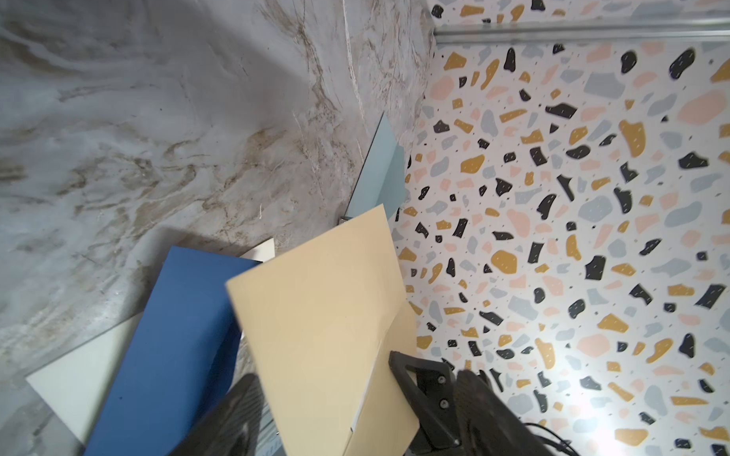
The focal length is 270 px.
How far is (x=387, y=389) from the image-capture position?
20.9 centimetres

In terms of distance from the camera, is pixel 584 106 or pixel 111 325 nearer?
pixel 111 325

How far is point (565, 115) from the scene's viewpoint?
2.018 feet

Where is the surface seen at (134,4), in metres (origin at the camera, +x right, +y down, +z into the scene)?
(-0.151, -0.137, 0.175)

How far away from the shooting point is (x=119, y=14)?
16.9cm

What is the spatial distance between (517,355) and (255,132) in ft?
2.572

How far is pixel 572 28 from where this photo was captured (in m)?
0.562

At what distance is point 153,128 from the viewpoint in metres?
0.200

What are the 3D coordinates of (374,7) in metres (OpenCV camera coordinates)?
(0.013, -0.307, 0.403)

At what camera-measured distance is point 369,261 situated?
226 mm

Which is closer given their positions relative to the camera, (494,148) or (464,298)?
(494,148)

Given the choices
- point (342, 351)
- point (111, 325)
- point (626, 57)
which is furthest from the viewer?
point (626, 57)

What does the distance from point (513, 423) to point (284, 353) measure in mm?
97

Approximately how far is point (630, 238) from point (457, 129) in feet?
1.454

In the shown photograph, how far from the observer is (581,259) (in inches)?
24.85

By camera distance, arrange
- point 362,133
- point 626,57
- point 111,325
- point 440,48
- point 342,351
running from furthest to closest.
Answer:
point 440,48 → point 626,57 → point 362,133 → point 111,325 → point 342,351

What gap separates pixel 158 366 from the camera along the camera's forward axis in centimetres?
24.3

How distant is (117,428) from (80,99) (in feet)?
0.825

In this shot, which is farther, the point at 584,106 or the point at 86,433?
the point at 584,106

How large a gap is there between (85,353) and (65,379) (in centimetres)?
1.9

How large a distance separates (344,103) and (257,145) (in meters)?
0.168

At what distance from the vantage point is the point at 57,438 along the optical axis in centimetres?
19.3

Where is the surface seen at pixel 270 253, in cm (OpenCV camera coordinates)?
(-12.4, 3.2, 34.4)
